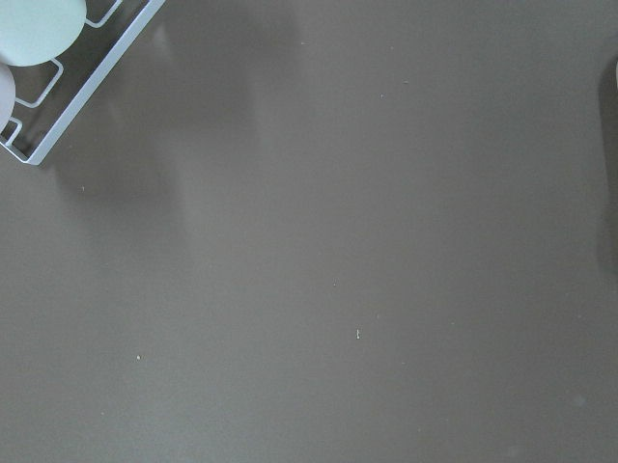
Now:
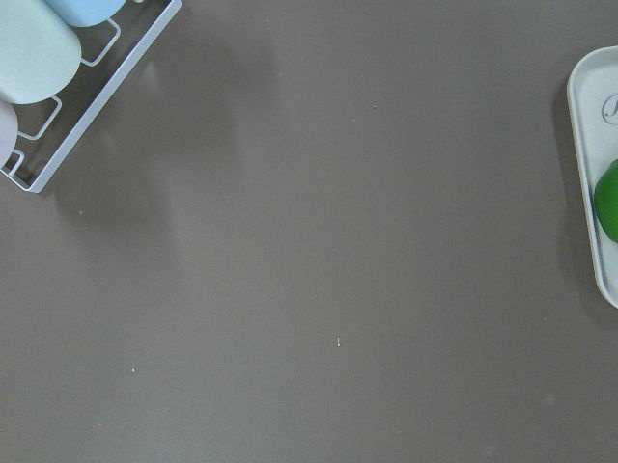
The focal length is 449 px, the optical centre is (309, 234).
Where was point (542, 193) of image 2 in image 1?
[583, 182]
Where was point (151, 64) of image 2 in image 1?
[161, 27]
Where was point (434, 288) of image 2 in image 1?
[461, 281]
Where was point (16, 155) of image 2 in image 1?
[14, 124]
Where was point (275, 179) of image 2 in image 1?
[294, 158]
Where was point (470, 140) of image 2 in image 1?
[508, 122]
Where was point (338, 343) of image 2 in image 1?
[357, 336]
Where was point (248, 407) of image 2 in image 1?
[260, 399]
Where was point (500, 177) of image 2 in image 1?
[539, 164]
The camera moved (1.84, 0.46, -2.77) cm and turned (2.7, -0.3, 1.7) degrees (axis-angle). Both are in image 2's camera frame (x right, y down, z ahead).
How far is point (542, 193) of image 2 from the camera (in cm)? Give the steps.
In image 1: (583, 182)
Lens distortion: small
With the camera's turn undone = (583, 182) rotated by (-2.7, 0.3, -1.7) degrees = (584, 195)
Shift in x = 584 - 542 = 42 px
Pixels from centre = 584 - 309 = 275 px
Depth = (focal length * move right - pixels from centre * move ahead) / shift = (449 * 1.84 - 275 * (-2.77)) / 42 = (826.16 - (-761.75)) / 42 = 1587.91 / 42 = 37.8 cm
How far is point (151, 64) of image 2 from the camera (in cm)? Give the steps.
In image 1: (161, 27)
Lens distortion: small
With the camera's turn undone = (161, 27) rotated by (-2.7, 0.3, -1.7) degrees = (161, 57)
Shift in x = 161 - 151 = 10 px
Pixels from centre = 161 - 309 = -148 px
Depth = (focal length * move right - pixels from centre * move ahead) / shift = (449 * 1.84 - (-148) * (-2.77)) / 10 = (826.16 - 409.96) / 10 = 416.2 / 10 = 41.6 cm
